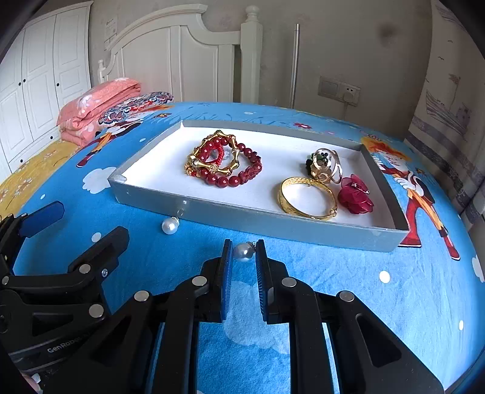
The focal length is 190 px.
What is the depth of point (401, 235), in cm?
11.5
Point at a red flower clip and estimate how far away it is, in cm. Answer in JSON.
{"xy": [354, 193], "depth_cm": 15.8}
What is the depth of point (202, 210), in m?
0.14
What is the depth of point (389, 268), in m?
0.12
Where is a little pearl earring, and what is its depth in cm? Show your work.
Position in the image: (170, 223)
Endpoints: (166, 234), (173, 216)
Size in the image = sqrt((173 - 166)^2 + (234 - 216)^2) = 19 px
Physical size: about 1.6 cm
Depth = focal length * physical size / size in the image = 190 * 1.6 / 19 = 16.0 cm
